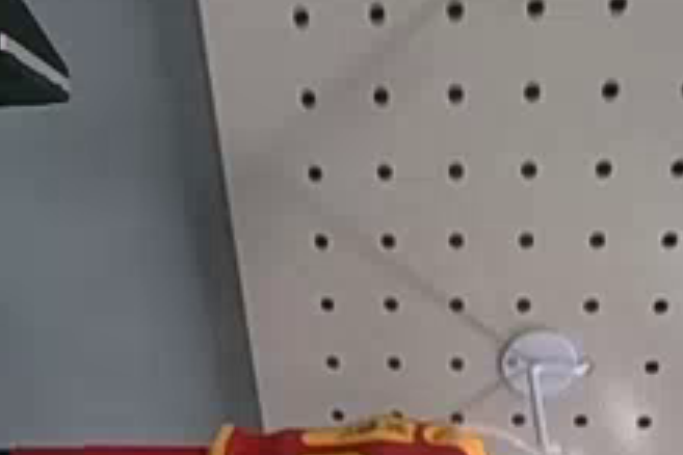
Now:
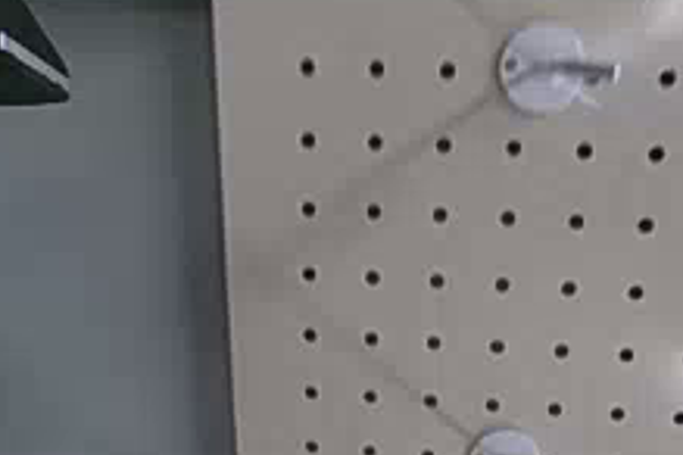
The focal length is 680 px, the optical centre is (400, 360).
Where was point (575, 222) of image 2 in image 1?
[608, 91]
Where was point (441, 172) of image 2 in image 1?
[454, 43]
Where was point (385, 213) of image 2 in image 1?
[393, 97]
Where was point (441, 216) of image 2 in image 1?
[456, 95]
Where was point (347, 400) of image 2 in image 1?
[367, 310]
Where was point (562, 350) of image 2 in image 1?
[598, 239]
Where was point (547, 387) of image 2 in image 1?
[582, 282]
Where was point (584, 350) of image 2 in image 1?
[622, 239]
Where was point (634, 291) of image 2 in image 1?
[678, 166]
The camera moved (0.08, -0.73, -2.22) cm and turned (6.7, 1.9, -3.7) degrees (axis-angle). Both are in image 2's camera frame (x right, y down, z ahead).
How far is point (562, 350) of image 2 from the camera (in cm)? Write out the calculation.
Same point in image 1: (598, 239)
Lens distortion: small
Without the rotation = (598, 239) rotated by (-6.7, -1.9, 3.7) degrees = (576, 332)
Disparity in y = 332 − 350 = -18 px
Pixels from centre = 332 − 360 = -28 px
Depth = (focal length × move down − pixels from centre × move ahead) ÷ disparity = (680 × (-0.73) − (-28) × (-2.22)) ÷ (-18) = (-496.4 − 62.16) ÷ (-18) = -558.56 ÷ (-18) = 31.0 cm
